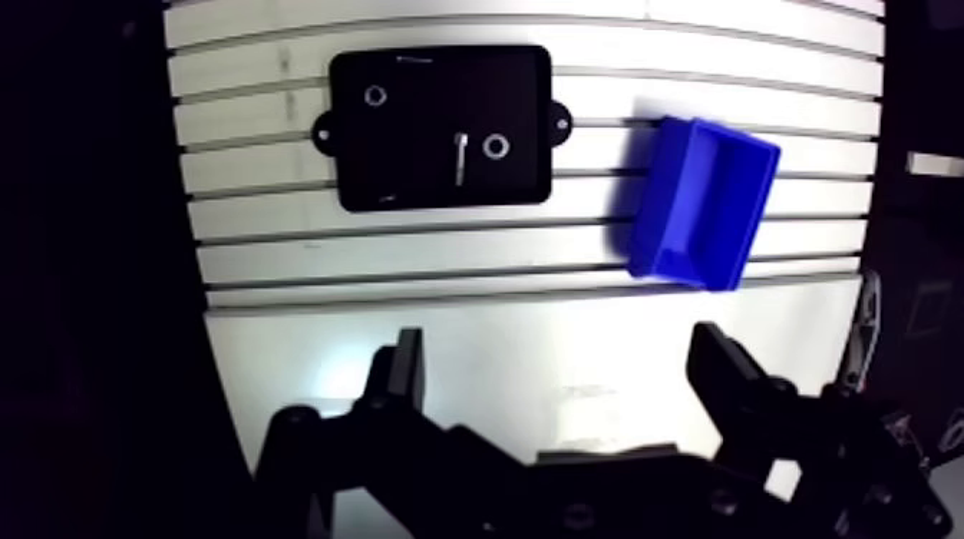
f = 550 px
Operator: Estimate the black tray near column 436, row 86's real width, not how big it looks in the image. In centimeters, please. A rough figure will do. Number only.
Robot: 15
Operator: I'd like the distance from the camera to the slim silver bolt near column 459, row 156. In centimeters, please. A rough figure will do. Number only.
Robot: 50
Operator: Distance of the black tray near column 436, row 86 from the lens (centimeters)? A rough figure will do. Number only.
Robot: 48
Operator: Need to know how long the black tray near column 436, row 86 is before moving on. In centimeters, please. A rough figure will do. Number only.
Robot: 24
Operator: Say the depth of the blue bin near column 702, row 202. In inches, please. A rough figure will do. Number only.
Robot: 21
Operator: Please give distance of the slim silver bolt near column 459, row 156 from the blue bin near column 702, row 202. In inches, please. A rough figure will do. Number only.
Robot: 10
